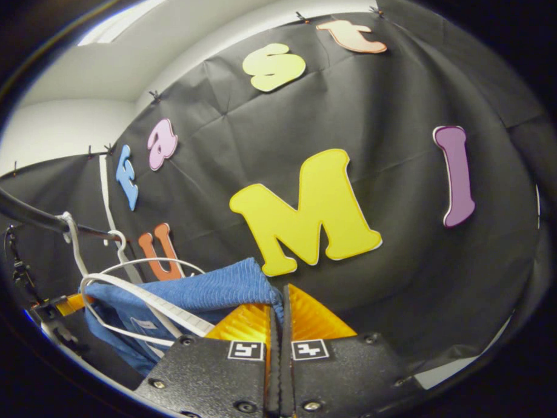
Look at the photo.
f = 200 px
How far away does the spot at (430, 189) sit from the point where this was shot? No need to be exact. Depth: 38cm.
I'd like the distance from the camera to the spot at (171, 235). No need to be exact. 68cm from the camera.
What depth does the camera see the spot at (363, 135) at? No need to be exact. 43cm, roughly.
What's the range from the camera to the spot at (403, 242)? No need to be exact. Roughly 41cm.
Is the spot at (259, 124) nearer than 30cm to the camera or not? No.
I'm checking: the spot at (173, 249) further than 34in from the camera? No.
